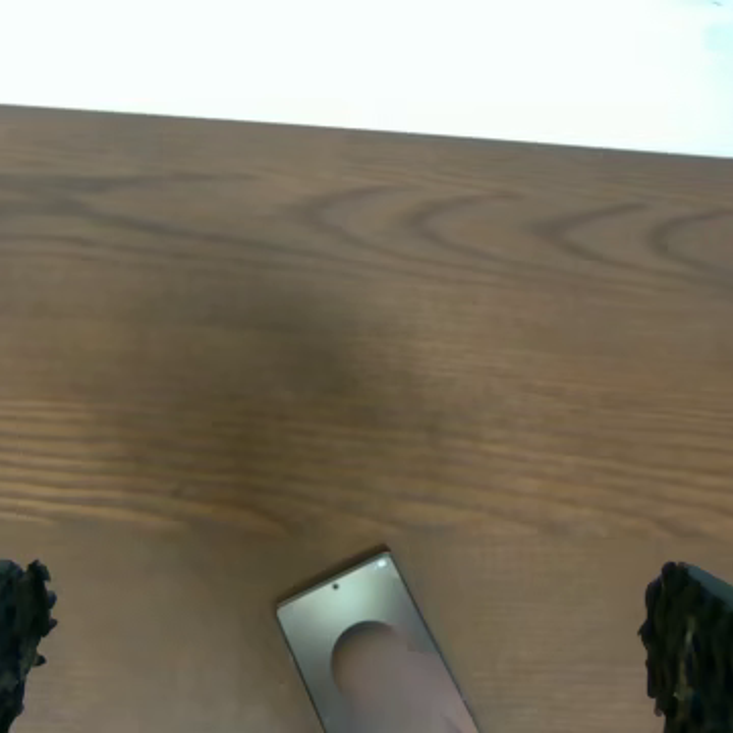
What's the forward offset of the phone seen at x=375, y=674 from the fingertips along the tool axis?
About 18.1 centimetres
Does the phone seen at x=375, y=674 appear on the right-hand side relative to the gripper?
Yes
